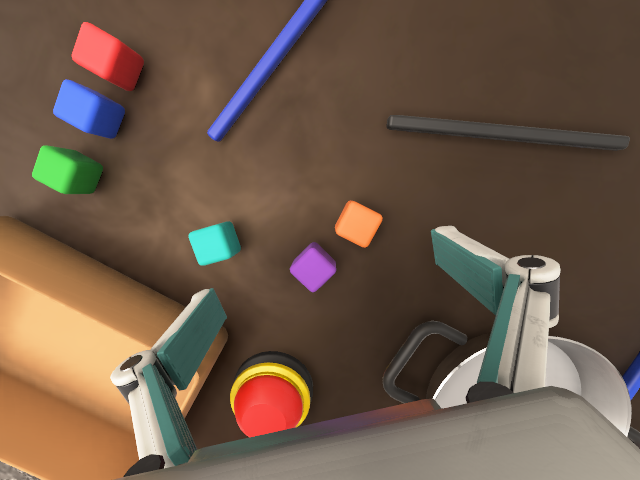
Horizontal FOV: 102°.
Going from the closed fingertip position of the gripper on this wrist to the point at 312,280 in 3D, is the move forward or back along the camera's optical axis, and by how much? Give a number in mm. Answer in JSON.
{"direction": "forward", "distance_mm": 28}

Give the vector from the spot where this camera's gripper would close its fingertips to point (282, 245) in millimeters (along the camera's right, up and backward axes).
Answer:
(-35, 18, -52)

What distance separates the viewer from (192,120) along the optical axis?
0.678 ft

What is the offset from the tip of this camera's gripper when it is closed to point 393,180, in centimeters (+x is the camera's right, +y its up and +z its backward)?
(5.8, 7.2, -4.0)

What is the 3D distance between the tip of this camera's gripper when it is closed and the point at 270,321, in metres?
0.096

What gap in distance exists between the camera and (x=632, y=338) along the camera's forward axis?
23.0 cm

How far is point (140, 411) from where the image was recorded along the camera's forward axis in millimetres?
96

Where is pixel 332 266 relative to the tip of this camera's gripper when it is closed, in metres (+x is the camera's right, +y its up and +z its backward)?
(0.007, 0.003, -0.027)

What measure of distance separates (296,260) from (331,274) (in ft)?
0.097

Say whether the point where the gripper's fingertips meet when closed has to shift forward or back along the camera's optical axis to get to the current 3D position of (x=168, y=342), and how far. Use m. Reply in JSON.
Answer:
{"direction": "back", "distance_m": 0.047}

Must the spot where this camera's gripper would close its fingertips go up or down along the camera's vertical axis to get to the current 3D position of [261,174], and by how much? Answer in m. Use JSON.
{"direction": "up", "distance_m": 0.077}

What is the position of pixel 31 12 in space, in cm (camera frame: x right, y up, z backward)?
(-21.8, 17.2, -19.6)

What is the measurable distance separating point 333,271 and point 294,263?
1.21 inches

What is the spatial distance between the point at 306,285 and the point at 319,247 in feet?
0.107

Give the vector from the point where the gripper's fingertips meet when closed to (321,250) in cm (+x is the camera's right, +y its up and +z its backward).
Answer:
(-0.1, 1.5, -3.7)

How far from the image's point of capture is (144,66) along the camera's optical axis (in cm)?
20.0

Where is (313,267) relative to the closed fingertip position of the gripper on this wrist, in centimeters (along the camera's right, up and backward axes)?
(-0.7, 0.2, -2.6)

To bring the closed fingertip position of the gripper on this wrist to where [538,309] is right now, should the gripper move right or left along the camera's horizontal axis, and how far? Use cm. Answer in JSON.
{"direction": "right", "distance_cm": 7.3}

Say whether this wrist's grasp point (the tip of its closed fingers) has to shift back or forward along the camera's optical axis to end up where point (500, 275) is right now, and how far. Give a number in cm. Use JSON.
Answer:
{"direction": "back", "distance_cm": 6.3}

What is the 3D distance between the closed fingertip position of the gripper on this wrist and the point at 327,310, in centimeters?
7.4
